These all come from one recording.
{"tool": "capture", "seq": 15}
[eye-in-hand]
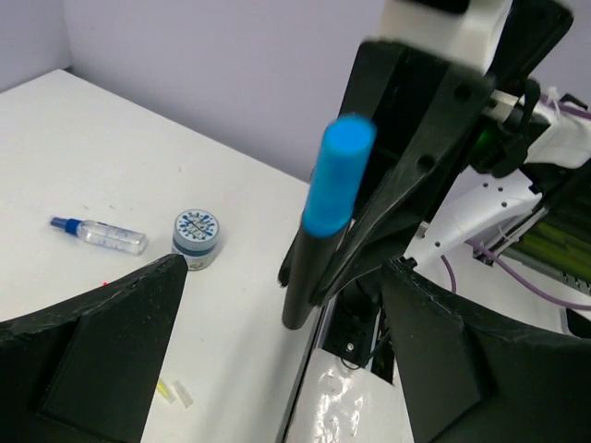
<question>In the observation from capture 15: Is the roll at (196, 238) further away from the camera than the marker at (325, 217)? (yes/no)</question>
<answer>yes</answer>
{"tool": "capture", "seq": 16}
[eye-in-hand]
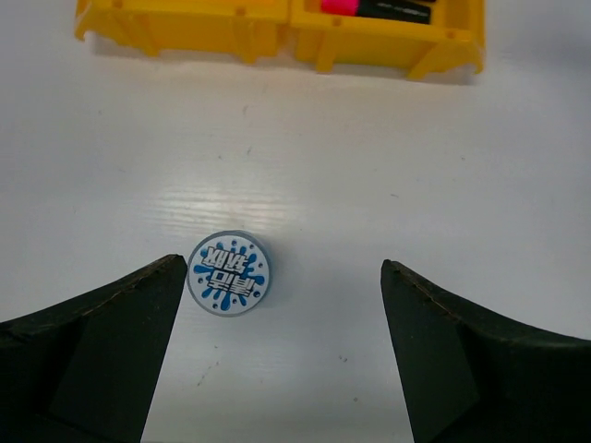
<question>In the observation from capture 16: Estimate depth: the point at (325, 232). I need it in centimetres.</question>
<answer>34.0 cm or so.</answer>
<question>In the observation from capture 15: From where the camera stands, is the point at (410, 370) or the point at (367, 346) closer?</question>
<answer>The point at (410, 370) is closer to the camera.</answer>
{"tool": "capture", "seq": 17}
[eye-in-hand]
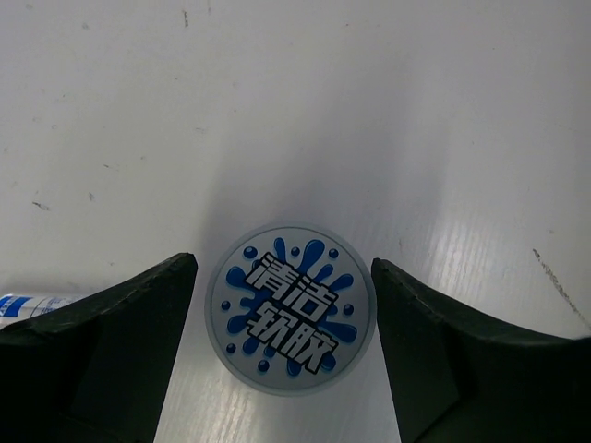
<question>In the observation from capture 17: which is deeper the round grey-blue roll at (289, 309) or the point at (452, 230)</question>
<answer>The point at (452, 230) is deeper.</answer>
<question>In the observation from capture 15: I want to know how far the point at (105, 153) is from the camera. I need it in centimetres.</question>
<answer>Its depth is about 65.2 cm.</answer>
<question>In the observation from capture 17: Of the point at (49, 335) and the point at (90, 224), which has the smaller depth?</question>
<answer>the point at (49, 335)</answer>
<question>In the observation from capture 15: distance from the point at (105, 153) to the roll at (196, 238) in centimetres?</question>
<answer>Best guess: 29.3 cm.</answer>
